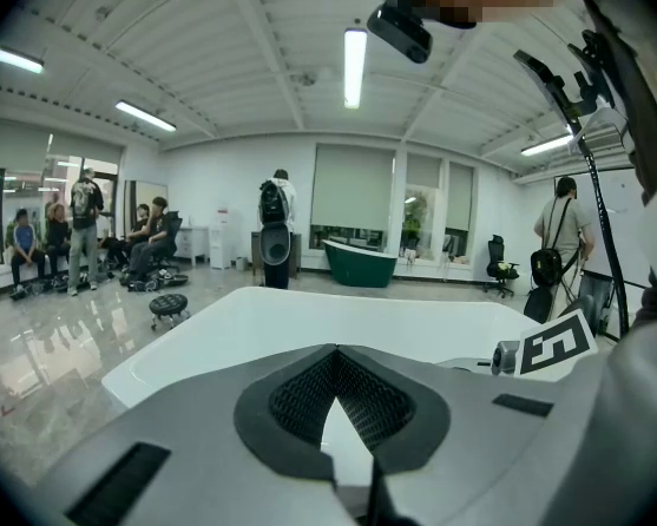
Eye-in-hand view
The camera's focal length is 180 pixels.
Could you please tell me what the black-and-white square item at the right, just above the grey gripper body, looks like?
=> A printed square marker tag
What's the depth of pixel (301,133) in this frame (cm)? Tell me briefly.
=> Somewhere near 305 centimeters.
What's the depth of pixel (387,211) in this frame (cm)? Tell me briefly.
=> Roughly 338 centimeters.
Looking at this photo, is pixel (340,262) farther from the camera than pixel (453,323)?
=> Yes
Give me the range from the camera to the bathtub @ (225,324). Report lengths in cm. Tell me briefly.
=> That's 60 centimeters.
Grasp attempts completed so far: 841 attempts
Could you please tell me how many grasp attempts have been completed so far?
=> So far, 841 grasp attempts have been completed.
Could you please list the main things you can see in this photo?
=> I can see a gripper, a white table, a dark green tub, several people, backpacks, office chairs, a round black stool, windows with blinds and ceiling lights.
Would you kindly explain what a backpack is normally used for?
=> A backpack is normally used for carrying belongings on a person's back.
